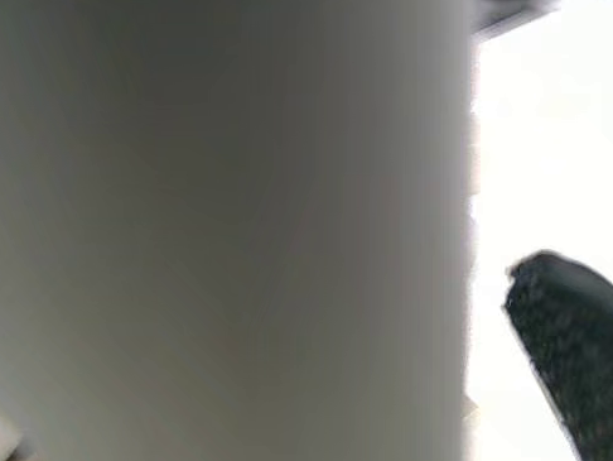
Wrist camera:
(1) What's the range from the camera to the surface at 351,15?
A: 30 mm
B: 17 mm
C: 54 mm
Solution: C
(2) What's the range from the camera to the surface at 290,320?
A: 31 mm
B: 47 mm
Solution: B
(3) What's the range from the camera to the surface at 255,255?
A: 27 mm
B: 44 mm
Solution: B
